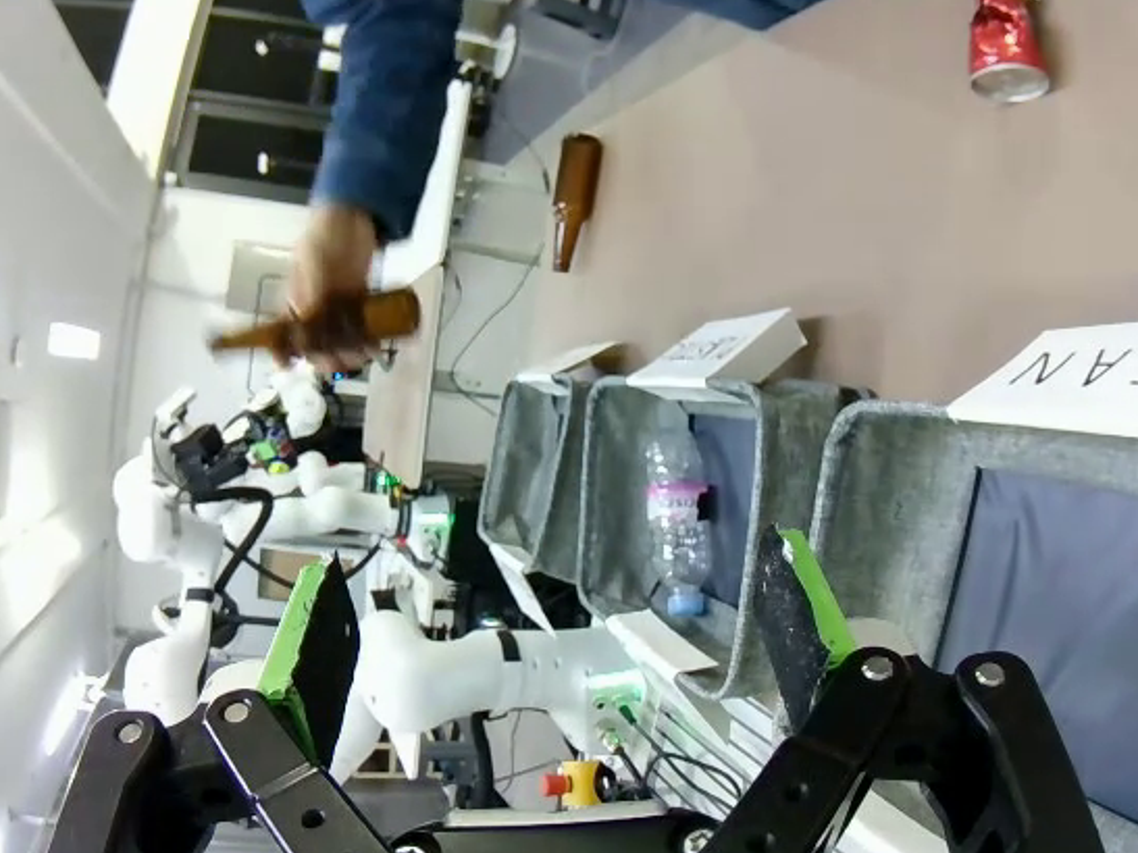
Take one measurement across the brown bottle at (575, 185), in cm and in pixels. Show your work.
Actual span: about 19.9 cm
Endpoints: (562, 272), (584, 134)
Span in the image = sqrt((584 - 562)^2 + (272 - 134)^2) = 140 px
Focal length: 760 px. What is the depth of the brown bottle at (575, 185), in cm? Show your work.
Depth = focal length * actual span / span in the image = 760 * 19.9 / 140 = 108.0 cm
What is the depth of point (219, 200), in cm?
555.1
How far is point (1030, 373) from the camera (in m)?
0.30
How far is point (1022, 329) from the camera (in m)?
0.38
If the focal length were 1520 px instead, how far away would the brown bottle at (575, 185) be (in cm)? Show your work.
Depth = focal length * actual span / span in the image = 1520 * 19.9 / 140 = 216.1 cm
